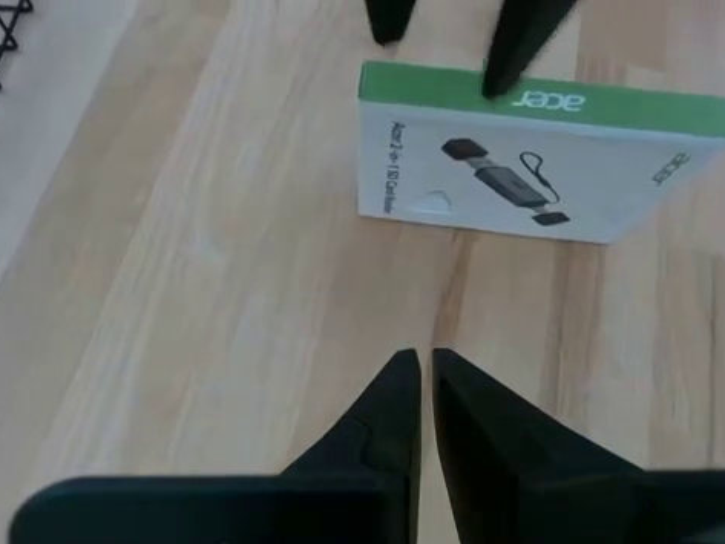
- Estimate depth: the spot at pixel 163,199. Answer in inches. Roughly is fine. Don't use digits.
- nine inches
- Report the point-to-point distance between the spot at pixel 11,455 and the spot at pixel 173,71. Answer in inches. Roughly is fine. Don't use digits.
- seven inches
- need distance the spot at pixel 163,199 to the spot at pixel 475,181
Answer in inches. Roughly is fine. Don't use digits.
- five inches
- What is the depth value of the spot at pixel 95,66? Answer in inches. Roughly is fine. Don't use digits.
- ten inches
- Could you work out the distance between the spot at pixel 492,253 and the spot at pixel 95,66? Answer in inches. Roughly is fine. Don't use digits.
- eight inches
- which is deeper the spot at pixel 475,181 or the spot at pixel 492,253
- the spot at pixel 492,253
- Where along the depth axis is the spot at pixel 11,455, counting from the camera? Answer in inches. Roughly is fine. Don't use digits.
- seven inches
